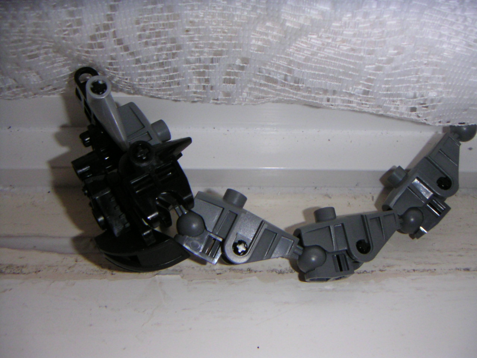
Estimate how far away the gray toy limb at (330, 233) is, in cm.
19.4
